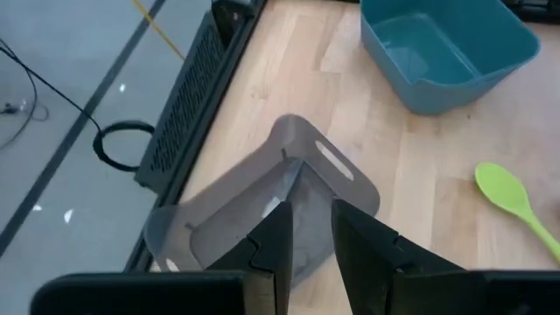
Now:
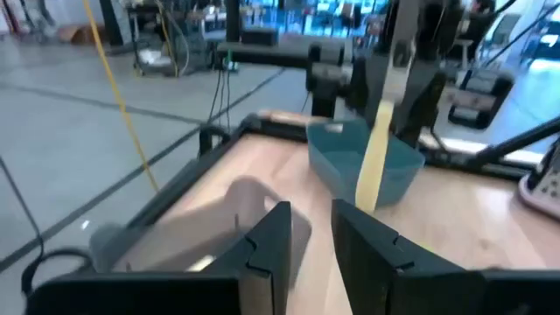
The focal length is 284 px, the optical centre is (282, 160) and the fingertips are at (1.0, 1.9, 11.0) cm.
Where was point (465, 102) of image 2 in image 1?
out of view
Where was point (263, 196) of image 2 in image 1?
[314, 140]
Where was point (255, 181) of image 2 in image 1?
[301, 117]
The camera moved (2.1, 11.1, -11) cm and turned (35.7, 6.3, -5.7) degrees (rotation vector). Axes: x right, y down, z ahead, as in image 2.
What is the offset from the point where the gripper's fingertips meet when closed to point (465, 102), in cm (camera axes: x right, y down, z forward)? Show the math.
Match in image 1: out of view, so can't triangulate
Depth by eye ~ 26.6 cm
Right of the camera ~ 17.4 cm
Down from the camera ~ -5.5 cm
From the fingertips = (right, down, depth) - fingertips = (17.4, -5.5, 26.6) - (1.0, 1.9, 11.0) = (16.4, -7.4, 15.6) cm
Would closing now pinch that exact spot? no
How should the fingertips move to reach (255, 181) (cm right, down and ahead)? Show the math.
Match in image 1: (301, 117)
Lens distortion: small
With the camera's turn undone = (301, 117) rotated by (-35.7, -6.3, 5.7) degrees = (264, 306)
Disparity in y = 306 - 181 = 125 px
Pixels from centre = 306 - 160 = 146 px
Depth = (focal length * move down - pixels from centre * move ahead) / disparity = (284 * 11.1 - 146 * (-11)) / 125 = (3152.4 - (-1606)) / 125 = 4758.4 / 125 = 38.1 cm
Right of the camera = (x - centre x) * depth / focal length = (255 - 282) * 38.1 / 284 = -3.6 cm
Down from the camera = (y - centre y) * depth / focal length = (181 - 160) * 38.1 / 284 = 2.8 cm
From the fingertips = (right, down, depth) - fingertips = (-3.6, 2.8, 38.1) - (1.0, 1.9, 11.0) = (-4.6, 0.9, 27.1) cm
Would closing now pinch that exact spot? no
